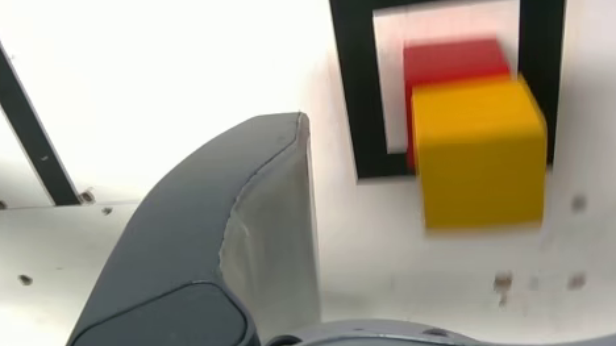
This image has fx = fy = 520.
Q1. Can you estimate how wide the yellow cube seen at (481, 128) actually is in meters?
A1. 0.041

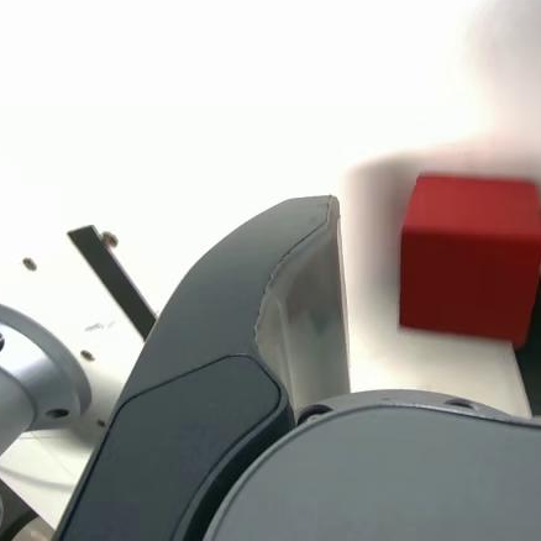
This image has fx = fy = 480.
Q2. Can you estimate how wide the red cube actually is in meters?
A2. 0.038

